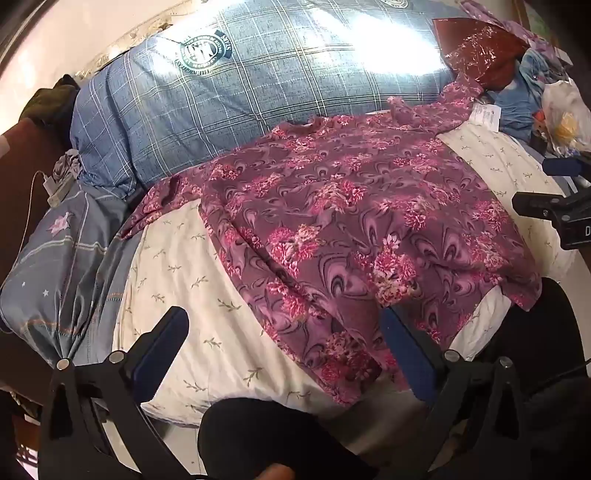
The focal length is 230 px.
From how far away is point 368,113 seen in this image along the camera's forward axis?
473 millimetres

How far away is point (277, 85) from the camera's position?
0.45m

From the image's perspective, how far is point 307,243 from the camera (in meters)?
0.21

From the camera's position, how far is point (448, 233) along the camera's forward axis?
0.17 metres

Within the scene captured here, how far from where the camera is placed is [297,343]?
0.19 meters

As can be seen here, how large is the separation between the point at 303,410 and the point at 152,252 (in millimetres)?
322

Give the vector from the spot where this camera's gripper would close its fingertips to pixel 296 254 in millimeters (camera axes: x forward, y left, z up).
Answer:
(80, -9, 23)

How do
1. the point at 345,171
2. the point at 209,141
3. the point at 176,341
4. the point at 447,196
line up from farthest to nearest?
1. the point at 209,141
2. the point at 345,171
3. the point at 447,196
4. the point at 176,341

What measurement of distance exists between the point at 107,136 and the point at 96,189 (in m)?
0.15

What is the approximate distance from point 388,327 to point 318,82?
1.804 feet

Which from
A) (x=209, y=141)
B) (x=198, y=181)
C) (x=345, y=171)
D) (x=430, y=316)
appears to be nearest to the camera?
(x=430, y=316)

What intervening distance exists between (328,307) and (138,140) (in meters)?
0.60

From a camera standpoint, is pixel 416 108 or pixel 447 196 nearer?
pixel 447 196

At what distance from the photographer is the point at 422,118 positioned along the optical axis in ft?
1.16

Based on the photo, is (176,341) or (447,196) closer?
(176,341)

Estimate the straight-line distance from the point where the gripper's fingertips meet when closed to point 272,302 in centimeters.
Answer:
8.3

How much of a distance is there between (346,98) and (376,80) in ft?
0.34

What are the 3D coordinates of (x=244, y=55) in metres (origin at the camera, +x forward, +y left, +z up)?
(0.402, 0.100, 0.446)

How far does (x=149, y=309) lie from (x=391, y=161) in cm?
40.9

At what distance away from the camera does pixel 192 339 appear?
225 mm

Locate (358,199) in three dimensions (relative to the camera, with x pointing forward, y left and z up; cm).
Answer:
(22.4, -7.4, 4.4)

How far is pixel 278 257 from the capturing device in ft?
0.73

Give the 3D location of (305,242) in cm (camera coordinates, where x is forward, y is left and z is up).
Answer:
(21.3, -1.8, 0.0)

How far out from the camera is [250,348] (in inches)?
8.26

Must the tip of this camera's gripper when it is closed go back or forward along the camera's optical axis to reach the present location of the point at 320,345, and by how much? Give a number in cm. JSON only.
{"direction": "forward", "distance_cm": 5.3}

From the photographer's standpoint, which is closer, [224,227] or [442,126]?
[224,227]

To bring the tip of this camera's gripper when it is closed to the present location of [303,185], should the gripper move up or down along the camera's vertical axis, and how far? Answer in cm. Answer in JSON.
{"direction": "up", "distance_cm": 11.3}
